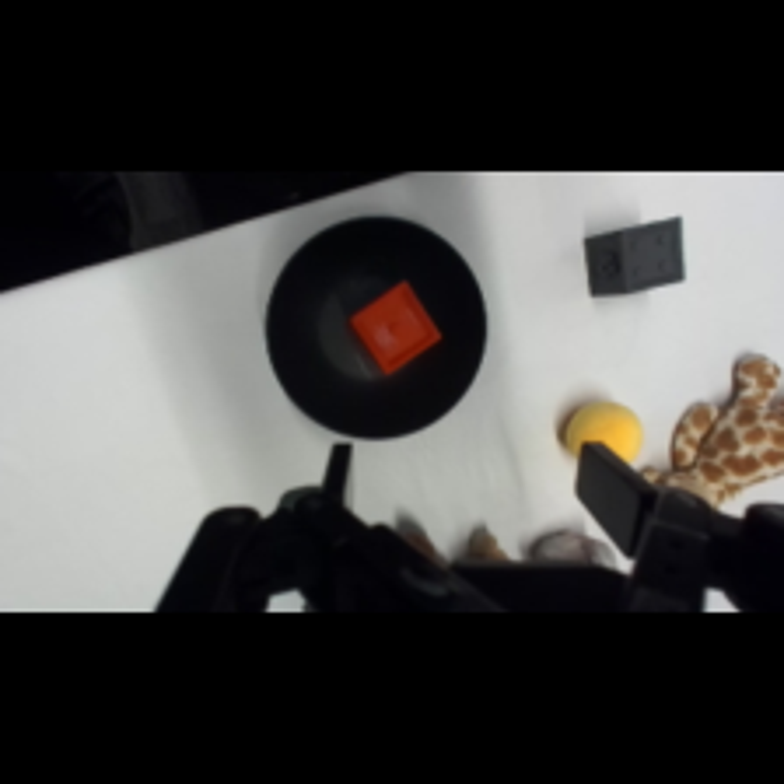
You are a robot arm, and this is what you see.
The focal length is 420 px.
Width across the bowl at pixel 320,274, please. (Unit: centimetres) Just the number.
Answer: 17.5
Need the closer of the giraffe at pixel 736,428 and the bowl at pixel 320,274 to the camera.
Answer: bowl
